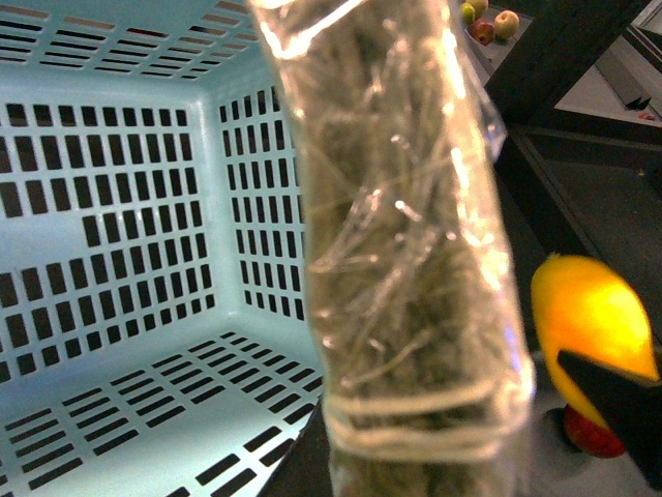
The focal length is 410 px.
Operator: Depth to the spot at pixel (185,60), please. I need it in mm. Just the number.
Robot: 263
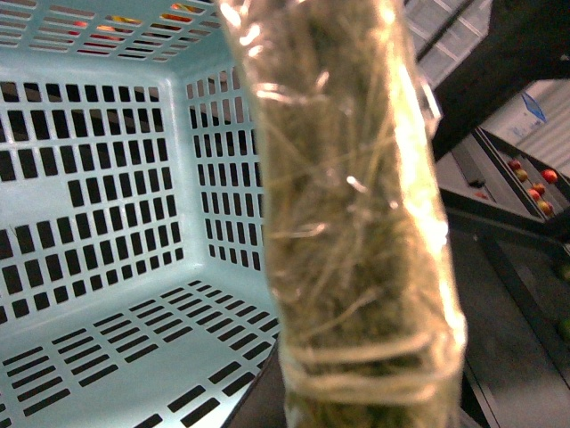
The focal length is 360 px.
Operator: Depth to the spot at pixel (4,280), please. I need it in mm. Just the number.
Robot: 253
